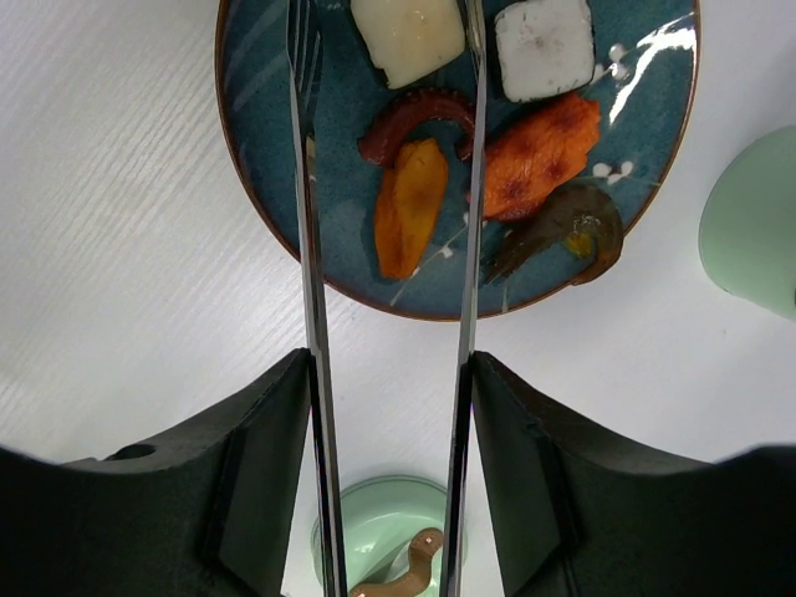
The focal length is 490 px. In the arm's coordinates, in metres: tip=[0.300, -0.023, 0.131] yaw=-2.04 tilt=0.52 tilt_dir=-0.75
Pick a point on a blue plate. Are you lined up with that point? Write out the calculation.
Blue plate: pixel (642, 86)
Where the gripper would land: (365, 272)
Offset right in the picture ≈ 0.134 m
Offset up in the picture ≈ 0.088 m
Picture right, in the arm's axes = (cos(yaw), sin(yaw)) = (cos(-2.04), sin(-2.04)) = (-0.452, -0.892)
Picture up, in the arm's axes = (-sin(yaw), cos(yaw)) = (0.892, -0.452)
Move = offset right · picture right + offset up · picture up = 0.134 · (-0.452, -0.892) + 0.088 · (0.892, -0.452) = (0.018, -0.159) m
New position = tip + move = (0.300, -0.023) + (0.018, -0.159) = (0.318, -0.182) m
Distance to move = √(0.018² + (-0.159)²) = 0.160 m
Lined up (within 0.02 m)? 0.160 ≥ 0.02, so no
